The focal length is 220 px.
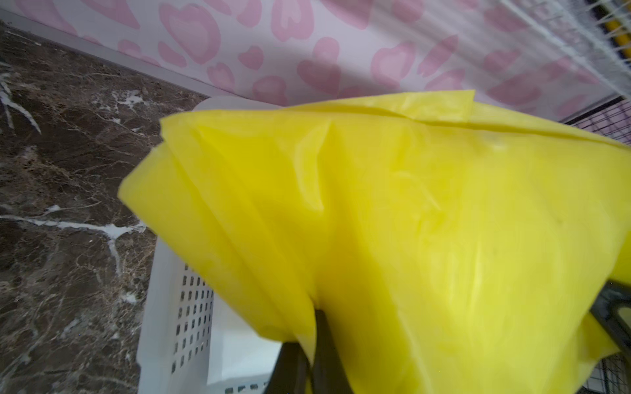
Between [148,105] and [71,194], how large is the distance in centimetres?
12.8

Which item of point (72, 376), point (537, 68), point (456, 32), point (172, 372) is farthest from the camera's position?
point (537, 68)

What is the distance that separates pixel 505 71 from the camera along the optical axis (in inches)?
11.06

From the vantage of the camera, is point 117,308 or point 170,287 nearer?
point 170,287

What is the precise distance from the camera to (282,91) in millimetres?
328

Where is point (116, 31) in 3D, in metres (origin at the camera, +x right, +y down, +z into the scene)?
(-0.242, -0.192, 0.275)

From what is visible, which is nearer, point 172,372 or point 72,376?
point 172,372

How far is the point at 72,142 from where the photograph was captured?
0.241 meters

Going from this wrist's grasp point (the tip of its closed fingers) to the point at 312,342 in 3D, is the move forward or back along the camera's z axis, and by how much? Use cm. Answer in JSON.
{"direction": "back", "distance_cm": 2.4}

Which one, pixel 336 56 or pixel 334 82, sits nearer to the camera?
pixel 336 56

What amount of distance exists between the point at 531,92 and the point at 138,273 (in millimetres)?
529

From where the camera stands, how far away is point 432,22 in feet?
0.789

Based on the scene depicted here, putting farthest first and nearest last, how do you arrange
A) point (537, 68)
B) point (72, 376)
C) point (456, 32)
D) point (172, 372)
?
1. point (537, 68)
2. point (456, 32)
3. point (72, 376)
4. point (172, 372)

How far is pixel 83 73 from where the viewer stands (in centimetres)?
26.9

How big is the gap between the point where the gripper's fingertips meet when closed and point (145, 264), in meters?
0.219

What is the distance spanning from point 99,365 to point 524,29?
0.522 meters

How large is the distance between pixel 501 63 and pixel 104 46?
509 mm

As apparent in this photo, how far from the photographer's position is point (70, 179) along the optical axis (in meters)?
0.230

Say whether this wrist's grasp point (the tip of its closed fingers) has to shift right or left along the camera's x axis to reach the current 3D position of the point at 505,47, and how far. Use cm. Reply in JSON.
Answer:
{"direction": "right", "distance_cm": 22.7}

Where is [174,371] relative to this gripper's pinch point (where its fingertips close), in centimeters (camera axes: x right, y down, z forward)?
(-9.1, 5.9, 5.2)

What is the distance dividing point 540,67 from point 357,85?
0.728ft

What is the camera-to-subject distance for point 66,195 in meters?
0.225

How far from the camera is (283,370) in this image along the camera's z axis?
63 mm

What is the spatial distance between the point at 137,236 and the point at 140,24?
23.7cm

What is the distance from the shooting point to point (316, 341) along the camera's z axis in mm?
74

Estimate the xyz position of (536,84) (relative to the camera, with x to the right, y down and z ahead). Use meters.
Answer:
(0.300, -0.139, 0.292)

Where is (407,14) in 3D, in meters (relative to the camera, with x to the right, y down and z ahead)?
(0.105, -0.182, 0.237)
